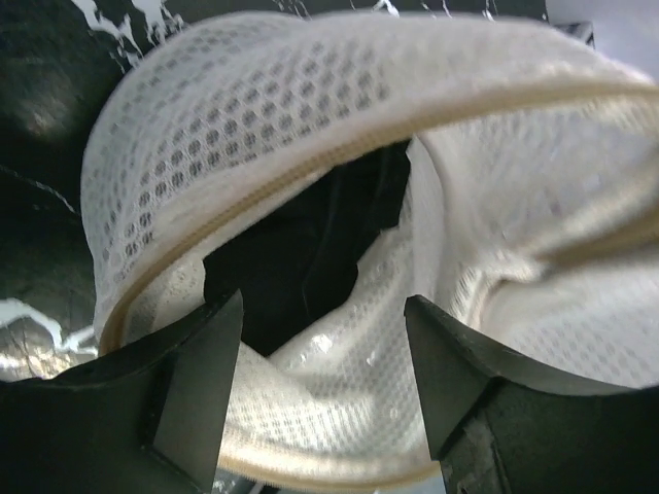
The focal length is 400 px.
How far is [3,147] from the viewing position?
0.453 feet

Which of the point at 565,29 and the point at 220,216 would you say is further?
the point at 565,29

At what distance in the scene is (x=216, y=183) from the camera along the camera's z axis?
0.292ft

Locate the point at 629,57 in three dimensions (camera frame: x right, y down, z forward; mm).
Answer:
(292, -190, 389)

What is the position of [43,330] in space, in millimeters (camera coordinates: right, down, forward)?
(-117, 33, 161)

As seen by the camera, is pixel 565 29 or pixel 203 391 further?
pixel 565 29

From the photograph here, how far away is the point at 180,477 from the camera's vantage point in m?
0.09

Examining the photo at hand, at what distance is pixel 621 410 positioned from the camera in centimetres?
4.5

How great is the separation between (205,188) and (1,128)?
101mm

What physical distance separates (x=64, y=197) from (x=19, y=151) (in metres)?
0.02

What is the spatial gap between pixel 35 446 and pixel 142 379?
22 mm

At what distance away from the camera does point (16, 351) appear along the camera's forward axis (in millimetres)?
157

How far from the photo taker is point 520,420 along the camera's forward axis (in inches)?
2.48

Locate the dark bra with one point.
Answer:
[300, 258]

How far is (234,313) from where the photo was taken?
136 millimetres

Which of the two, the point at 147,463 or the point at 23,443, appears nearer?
the point at 23,443

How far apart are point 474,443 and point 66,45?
17.7cm

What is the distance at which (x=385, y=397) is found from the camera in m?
0.19
